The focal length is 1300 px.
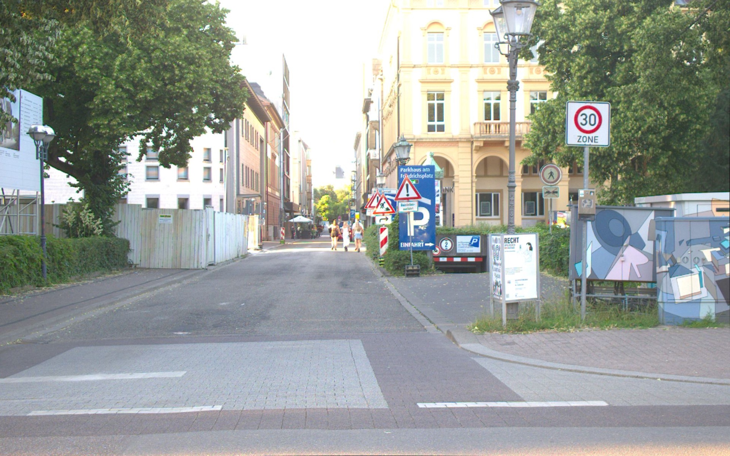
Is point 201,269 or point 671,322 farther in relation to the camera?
point 201,269

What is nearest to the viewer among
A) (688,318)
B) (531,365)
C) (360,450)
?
(360,450)

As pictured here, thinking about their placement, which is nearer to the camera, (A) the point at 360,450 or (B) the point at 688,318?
(A) the point at 360,450

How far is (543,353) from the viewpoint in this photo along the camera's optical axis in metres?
14.8

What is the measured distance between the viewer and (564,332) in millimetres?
16624

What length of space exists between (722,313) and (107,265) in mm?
23855

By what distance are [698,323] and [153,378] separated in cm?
762

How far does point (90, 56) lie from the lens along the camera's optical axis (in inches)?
1480

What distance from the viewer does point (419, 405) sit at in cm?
1031

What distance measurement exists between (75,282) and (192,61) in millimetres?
9399

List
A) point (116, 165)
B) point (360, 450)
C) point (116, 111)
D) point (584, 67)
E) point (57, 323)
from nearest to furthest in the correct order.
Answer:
1. point (360, 450)
2. point (57, 323)
3. point (116, 111)
4. point (116, 165)
5. point (584, 67)

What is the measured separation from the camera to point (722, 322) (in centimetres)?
1690

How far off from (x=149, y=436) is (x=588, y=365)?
5883 millimetres

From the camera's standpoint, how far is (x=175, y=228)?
4395cm

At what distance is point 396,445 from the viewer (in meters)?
8.33

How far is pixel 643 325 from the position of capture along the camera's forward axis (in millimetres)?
16886

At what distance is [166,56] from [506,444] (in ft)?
105

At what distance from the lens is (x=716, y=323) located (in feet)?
55.1

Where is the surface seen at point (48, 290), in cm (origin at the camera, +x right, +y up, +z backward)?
(-684, -146, -2837)

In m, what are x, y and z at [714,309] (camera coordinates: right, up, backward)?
(4.56, -1.11, -16.89)

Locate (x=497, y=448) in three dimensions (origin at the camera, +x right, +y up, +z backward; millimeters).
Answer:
(862, -1432, -8333)

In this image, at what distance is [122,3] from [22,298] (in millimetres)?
9718

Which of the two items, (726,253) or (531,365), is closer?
(531,365)
